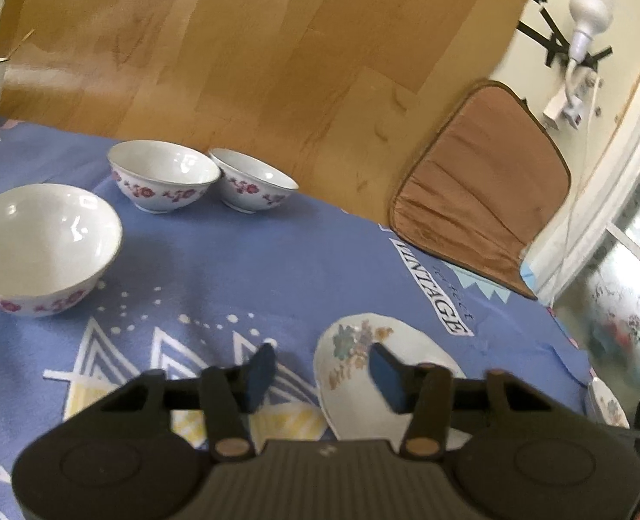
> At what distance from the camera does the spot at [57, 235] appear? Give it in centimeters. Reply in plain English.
From where the picture was taken, the spot at [57, 235] is about 13.1 centimetres away.
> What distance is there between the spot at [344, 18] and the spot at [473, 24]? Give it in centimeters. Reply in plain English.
The 3D distance between the spot at [344, 18] and the spot at [473, 24] comes to 19.2 centimetres.
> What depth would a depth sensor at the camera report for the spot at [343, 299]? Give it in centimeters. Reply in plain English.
Relative to the camera, the spot at [343, 299] sits at a depth of 24.4 centimetres.
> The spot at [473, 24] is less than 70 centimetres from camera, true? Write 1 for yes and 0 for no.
1
